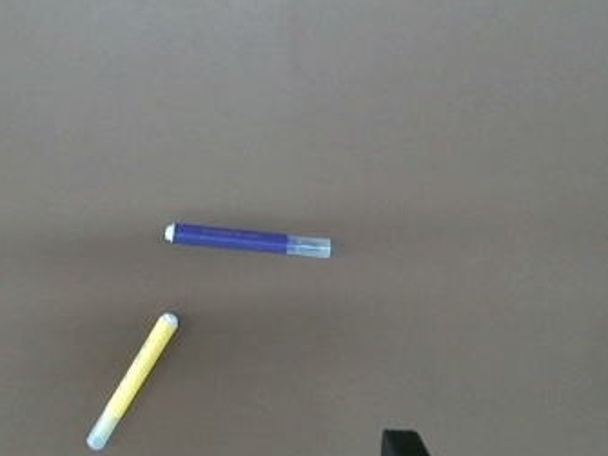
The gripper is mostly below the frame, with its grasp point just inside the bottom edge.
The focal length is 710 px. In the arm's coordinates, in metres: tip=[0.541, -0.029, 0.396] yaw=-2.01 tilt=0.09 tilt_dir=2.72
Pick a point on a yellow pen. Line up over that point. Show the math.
Yellow pen: pixel (133, 378)
Going straight down, the gripper lands at: (206, 170)
Offset right in the image ≈ -0.063 m
Offset up in the image ≈ -0.169 m
Image right, in the arm's axes = (cos(yaw), sin(yaw)) = (cos(-2.01), sin(-2.01)) = (-0.425, -0.905)
Image up, in the arm's axes = (-sin(yaw), cos(yaw)) = (0.905, -0.425)
Move = offset right × image right + offset up × image up = -0.063 × (-0.425, -0.905) + (-0.169) × (0.905, -0.425) = (-0.126, 0.129) m
Target = tip + move = (0.541, -0.029) + (-0.126, 0.129) = (0.415, 0.100) m
Distance to move = √((-0.126)² + 0.129²) = 0.180 m
Lined up already (within 0.02 m)? 0.180 ≥ 0.02, so no
